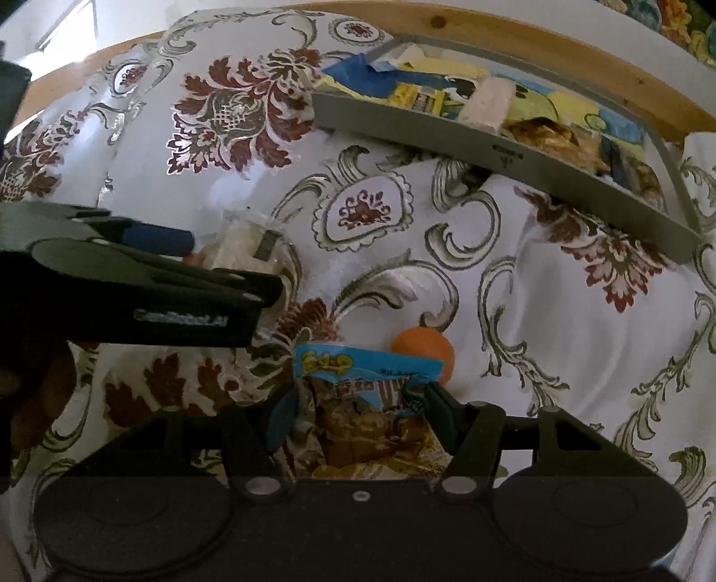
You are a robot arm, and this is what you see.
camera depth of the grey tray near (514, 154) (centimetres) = 20.4
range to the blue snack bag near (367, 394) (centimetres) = 13.6
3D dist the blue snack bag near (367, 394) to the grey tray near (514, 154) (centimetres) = 19.3
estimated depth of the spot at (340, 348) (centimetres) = 14.3
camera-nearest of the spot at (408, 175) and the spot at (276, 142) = spot at (408, 175)
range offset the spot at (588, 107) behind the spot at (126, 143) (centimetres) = 7.3
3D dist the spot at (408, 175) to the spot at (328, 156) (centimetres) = 8.1
